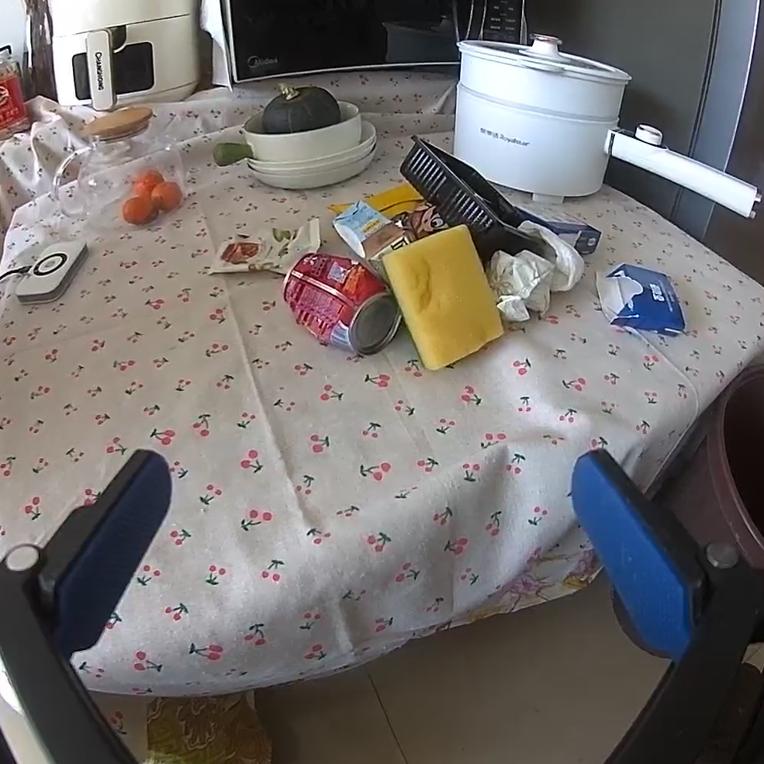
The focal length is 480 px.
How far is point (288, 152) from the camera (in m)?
0.537
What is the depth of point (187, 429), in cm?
29.9
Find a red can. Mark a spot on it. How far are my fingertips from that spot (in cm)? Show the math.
Where the fingertips would meet: at (368, 445), depth ≈ 13.1 cm
Red can: at (336, 296), depth ≈ 34.7 cm
Ahead = object depth − fingertip depth = 34.7 − 13.1 = 21.6 cm
Right of the fingertips ≈ -2.4 cm
Down from the fingertips ≈ -5.2 cm
Total distance = √(ahead² + right² + down²) = √(21.6² + (-2.4)² + (-5.2)²) = 22.3 cm
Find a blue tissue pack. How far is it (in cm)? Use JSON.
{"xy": [637, 296], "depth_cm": 36.3}
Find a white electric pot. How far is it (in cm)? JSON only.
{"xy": [534, 110], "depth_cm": 49.3}
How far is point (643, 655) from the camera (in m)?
0.398
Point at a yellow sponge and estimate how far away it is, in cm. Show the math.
Position in the image: (448, 306)
Edge pixels: (422, 239), (467, 354)
Size in the image = √((467 − 422)² + (354 − 239)²) = 123 px
Real size ≈ 8.7 cm
Distance = focal length × real size ÷ size in the image = 480 × 8.7 ÷ 123 = 34.0 cm
